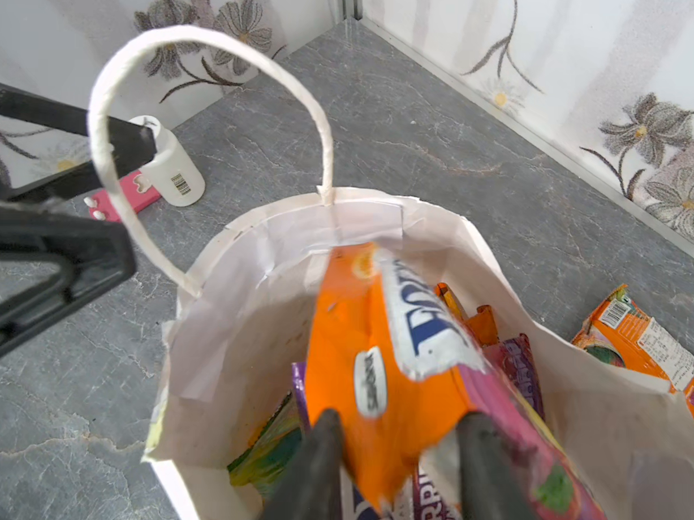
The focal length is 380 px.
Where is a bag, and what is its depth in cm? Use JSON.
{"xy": [621, 425], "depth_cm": 17.9}
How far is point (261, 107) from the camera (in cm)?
55.8
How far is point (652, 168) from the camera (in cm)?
50.0
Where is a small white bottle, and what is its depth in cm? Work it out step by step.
Location: (173, 173)
Opposite edges: (142, 174), (182, 147)
Size in pixels = sqrt((182 - 142)**2 + (174 - 147)**2) = 48 px
True size ~ 5.1 cm
Depth = focal length * true size / size in pixels = 380 * 5.1 / 48 = 40.4 cm
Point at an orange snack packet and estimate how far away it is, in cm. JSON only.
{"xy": [621, 335], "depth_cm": 39.9}
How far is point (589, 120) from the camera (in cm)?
52.2
